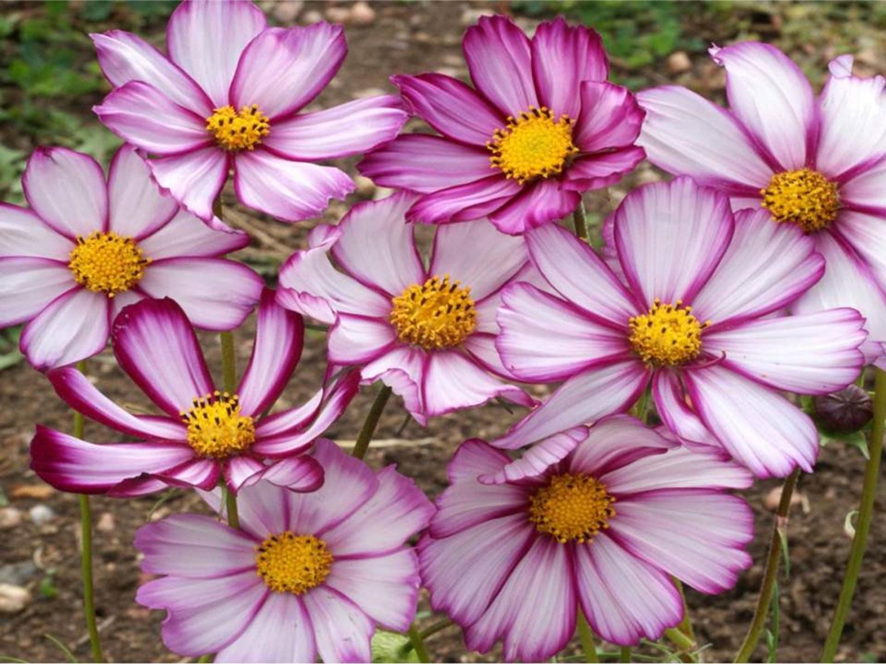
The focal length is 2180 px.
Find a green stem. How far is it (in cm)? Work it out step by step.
Location: (371, 422)
Opposite edges: (356, 457), (386, 385)
Span in pixels = sqrt((386 - 356)**2 + (457 - 385)**2) = 78 px
Physical span ~ 1.7 cm
Depth = focal length * physical span / span in pixels = 2180 * 1.7 / 78 = 47.5 cm
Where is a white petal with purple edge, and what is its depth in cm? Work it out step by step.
Location: (753, 421)
Opposite edges: (685, 372), (812, 466)
Span in pixels = sqrt((812 - 685)**2 + (466 - 372)**2) = 158 px
Physical span ~ 3.1 cm
Depth = focal length * physical span / span in pixels = 2180 * 3.1 / 158 = 42.8 cm
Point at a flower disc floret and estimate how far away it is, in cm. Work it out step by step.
Location: (572, 507)
Opposite edges: (529, 511), (611, 504)
Span in pixels = sqrt((611 - 529)**2 + (511 - 504)**2) = 82 px
Physical span ~ 1.7 cm
Depth = focal length * physical span / span in pixels = 2180 * 1.7 / 82 = 45.2 cm
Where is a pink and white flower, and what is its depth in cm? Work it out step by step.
Location: (681, 328)
Opposite edges: (503, 302), (862, 355)
Span in pixels = sqrt((862 - 503)**2 + (355 - 302)**2) = 363 px
Physical span ~ 7.4 cm
Depth = focal length * physical span / span in pixels = 2180 * 7.4 / 363 = 44.4 cm
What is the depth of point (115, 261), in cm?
48.5
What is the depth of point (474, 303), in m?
0.473
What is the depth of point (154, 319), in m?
0.461
